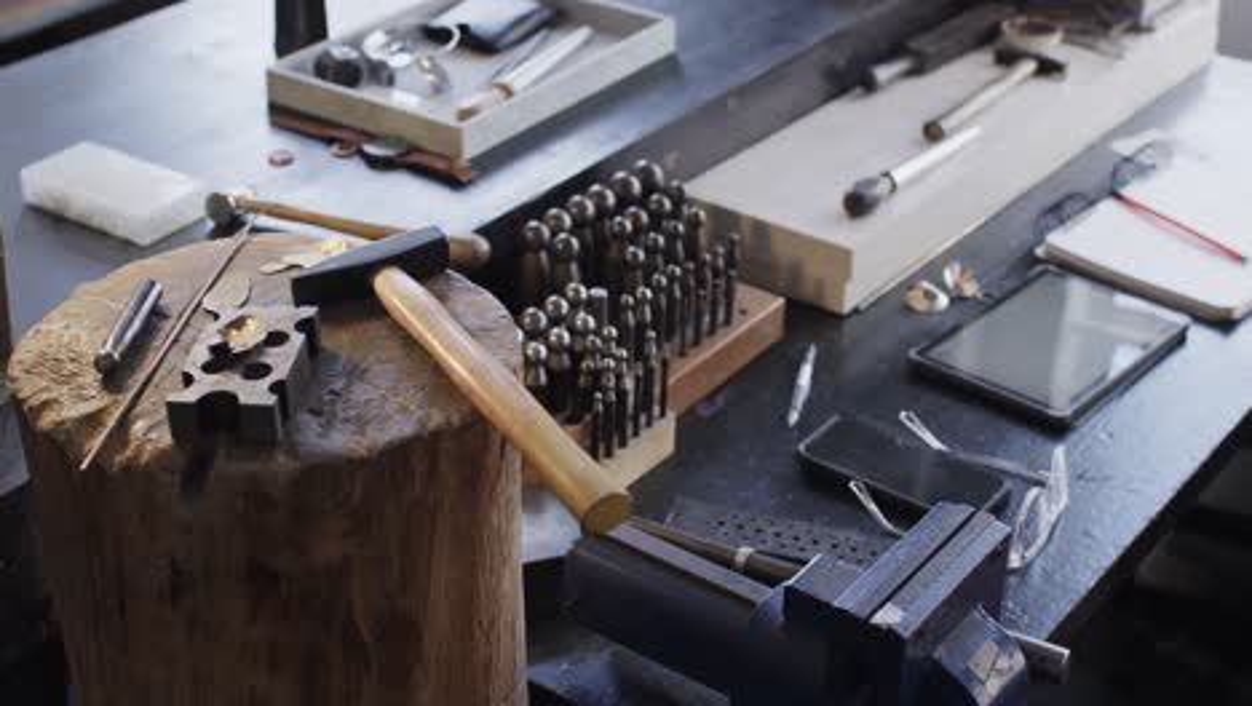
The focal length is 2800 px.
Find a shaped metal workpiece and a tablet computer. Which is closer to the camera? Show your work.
Shaped metal workpiece: pixel (247, 378), depth ≈ 167.9 cm
Tablet computer: pixel (1055, 346), depth ≈ 239.5 cm
Compare the depths: 167.9 < 239.5
Closer: shaped metal workpiece
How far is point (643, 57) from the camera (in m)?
2.601
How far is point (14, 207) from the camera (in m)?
2.357
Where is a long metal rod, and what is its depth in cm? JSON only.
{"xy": [164, 348], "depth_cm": 174.5}
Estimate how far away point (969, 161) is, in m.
2.586
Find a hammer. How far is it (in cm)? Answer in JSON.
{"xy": [466, 365], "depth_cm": 169.1}
